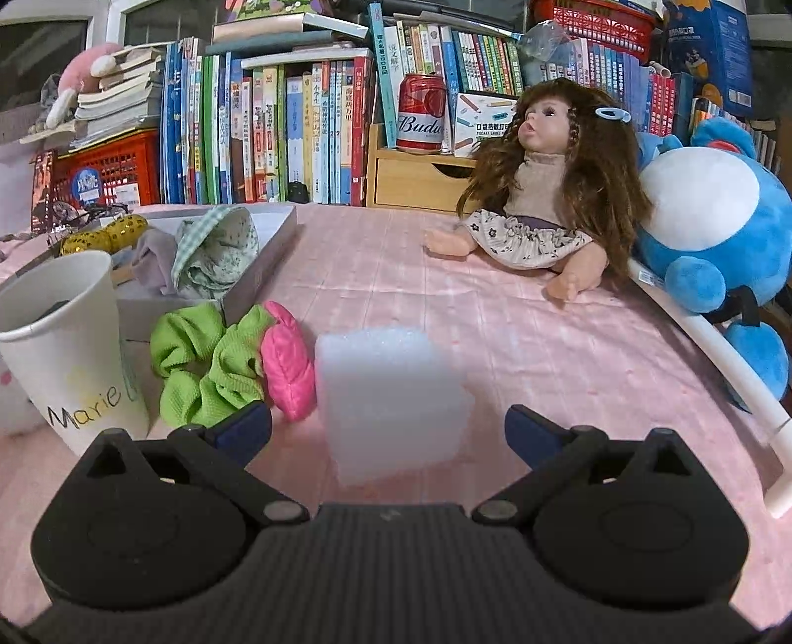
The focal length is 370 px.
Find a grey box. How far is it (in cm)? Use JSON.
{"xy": [263, 258], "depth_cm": 28.6}
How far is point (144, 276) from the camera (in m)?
0.243
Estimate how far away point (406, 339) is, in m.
0.170
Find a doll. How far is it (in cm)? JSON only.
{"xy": [545, 198], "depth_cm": 34.2}
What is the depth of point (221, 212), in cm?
24.0
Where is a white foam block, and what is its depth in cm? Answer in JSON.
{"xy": [389, 402], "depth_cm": 13.7}
